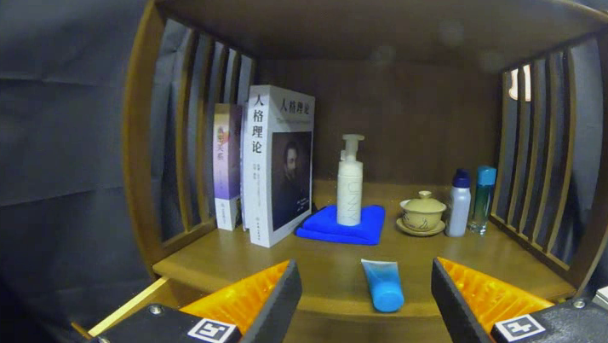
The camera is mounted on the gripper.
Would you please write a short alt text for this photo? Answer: A gripper with orange fingers faces a wooden shelf holding books, a white pump bottle on a blue cloth, a lidded cup, two bottles and a blue tube.
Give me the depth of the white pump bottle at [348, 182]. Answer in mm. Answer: The white pump bottle at [348, 182] sits about 473 millimeters away.
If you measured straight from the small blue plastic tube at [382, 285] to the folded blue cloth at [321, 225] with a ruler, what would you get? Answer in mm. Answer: Approximately 202 millimeters.
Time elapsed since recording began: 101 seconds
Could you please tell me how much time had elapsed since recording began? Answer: 101 seconds had elapsed since recording began.
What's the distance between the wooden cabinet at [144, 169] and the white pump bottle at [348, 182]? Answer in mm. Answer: I get 323 millimeters.
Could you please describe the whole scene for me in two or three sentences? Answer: The photo looks into a brown shelf unit with slatted sides, set against dark fabric. Books stand on the left, a white pump bottle rests on a folded blue cloth in the middle, and a lidded cup on a saucer sits beside two bottles on the right. A blue and white tube lies near the front, between the two orange gripper fingers at the bottom edge.
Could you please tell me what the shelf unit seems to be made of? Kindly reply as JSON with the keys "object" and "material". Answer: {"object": "shelf unit", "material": "wood"}
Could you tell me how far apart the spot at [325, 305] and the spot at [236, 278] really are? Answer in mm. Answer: About 117 millimeters apart.
